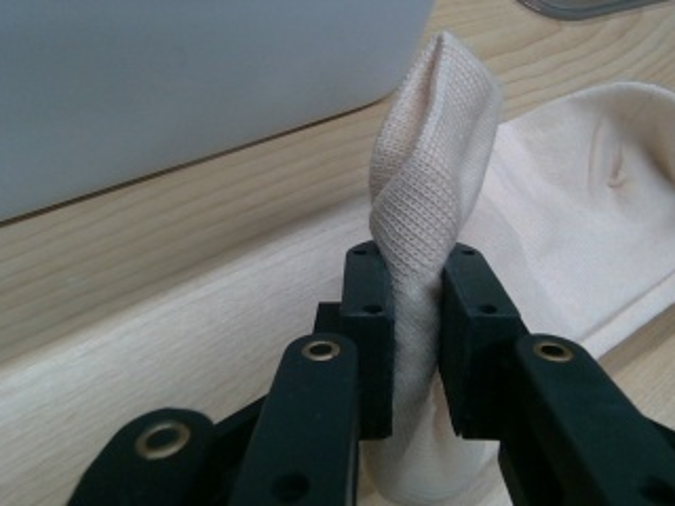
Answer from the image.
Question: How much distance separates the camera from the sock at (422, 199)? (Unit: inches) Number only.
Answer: 3.5

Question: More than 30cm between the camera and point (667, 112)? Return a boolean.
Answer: false

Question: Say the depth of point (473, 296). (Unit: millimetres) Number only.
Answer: 79

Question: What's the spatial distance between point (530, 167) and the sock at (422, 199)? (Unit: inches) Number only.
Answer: 3.9

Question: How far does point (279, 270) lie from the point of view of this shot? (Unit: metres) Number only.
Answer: 0.156

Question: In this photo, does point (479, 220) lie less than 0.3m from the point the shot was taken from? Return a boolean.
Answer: true

